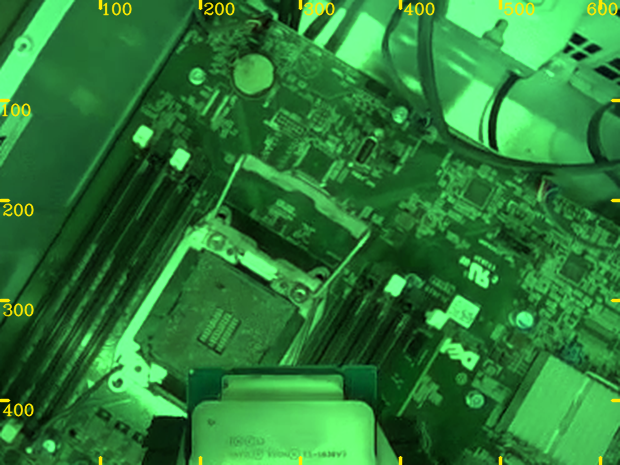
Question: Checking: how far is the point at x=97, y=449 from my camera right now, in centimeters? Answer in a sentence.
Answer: Relative to the camera, the point at x=97, y=449 sits at a depth of 31.2 centimeters.

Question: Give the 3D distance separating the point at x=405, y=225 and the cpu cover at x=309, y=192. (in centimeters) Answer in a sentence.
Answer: Measured in 3D, the distance from the point at x=405, y=225 to the cpu cover at x=309, y=192 is 4.9 centimeters.

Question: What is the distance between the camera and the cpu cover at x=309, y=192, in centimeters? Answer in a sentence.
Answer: The camera sees the cpu cover at x=309, y=192 at a depth of 32.1 centimeters.

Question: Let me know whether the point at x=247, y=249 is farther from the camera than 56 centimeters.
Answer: no

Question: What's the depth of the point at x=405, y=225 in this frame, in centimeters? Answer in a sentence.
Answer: The range from the camera to the point at x=405, y=225 is 32.3 centimeters.

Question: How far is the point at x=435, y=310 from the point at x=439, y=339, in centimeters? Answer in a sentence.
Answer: The straight-line distance between the point at x=435, y=310 and the point at x=439, y=339 is 1.4 centimeters.

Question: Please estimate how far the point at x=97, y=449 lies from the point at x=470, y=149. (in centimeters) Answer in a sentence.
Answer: A straight line from the point at x=97, y=449 to the point at x=470, y=149 would be 22.6 centimeters long.

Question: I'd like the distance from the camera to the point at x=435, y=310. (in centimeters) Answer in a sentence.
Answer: The distance between the camera and the point at x=435, y=310 comes out to 30.6 centimeters.

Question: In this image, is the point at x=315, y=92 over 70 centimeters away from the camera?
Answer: no

